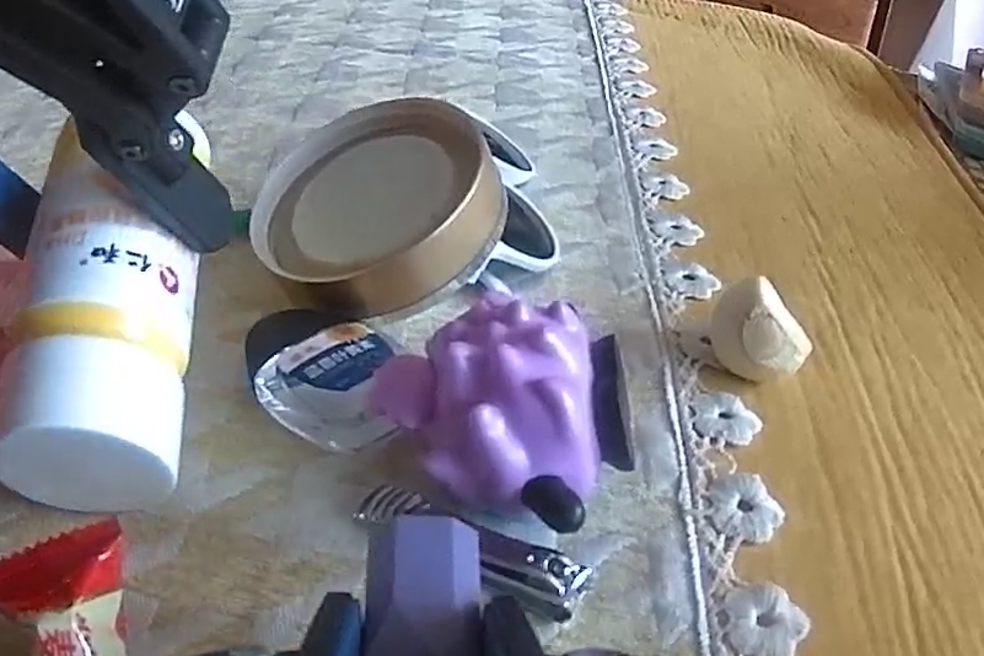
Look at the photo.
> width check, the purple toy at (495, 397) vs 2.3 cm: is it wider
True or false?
True
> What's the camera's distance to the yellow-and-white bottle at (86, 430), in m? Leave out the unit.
0.181
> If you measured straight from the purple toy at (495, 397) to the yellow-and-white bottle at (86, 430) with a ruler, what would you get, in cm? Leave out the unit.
8.6
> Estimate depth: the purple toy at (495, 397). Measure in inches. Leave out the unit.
7.6
